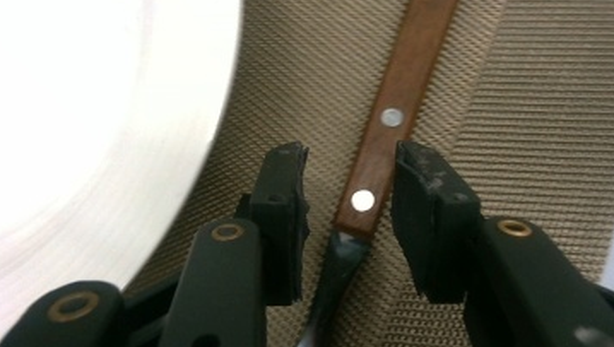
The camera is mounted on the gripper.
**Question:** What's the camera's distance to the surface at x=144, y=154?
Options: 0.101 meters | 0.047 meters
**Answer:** 0.101 meters

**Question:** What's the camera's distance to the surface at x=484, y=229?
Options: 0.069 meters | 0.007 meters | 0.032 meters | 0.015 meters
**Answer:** 0.069 meters

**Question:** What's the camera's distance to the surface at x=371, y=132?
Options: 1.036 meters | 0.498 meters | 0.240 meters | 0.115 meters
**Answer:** 0.115 meters

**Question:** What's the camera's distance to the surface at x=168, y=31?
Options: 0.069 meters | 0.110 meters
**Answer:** 0.110 meters

